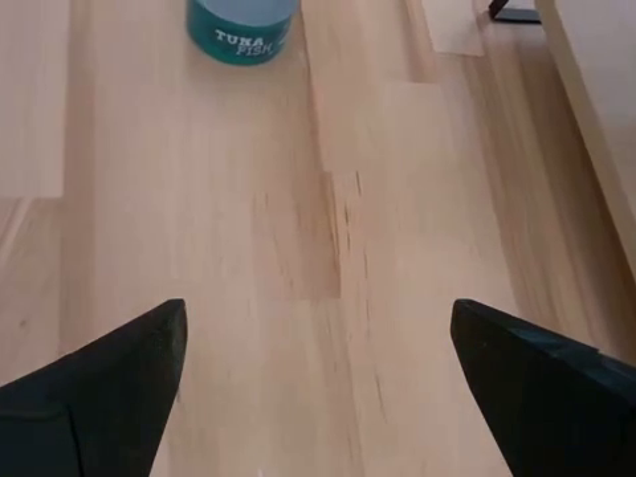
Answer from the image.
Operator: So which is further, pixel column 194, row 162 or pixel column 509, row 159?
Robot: That's pixel column 509, row 159.
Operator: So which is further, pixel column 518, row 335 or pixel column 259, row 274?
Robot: That's pixel column 259, row 274.
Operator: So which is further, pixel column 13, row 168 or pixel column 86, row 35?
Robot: That's pixel column 86, row 35.
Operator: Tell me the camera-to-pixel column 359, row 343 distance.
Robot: It's roughly 0.230 m from the lens.
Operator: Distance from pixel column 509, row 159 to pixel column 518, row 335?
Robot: My estimate is 0.241 m.
